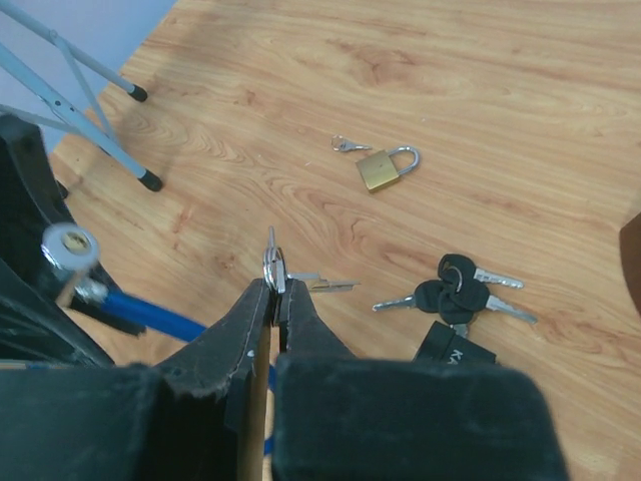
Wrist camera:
Can you tell how far the spot at (228, 93) is from the camera in cm?
Answer: 55.8 cm.
Can you tell how far the small key at (352, 145) is from the camera in cm?
Answer: 45.3 cm.
Can you tell how far the spot at (262, 140) is from the camera in cm?
Answer: 50.0 cm.
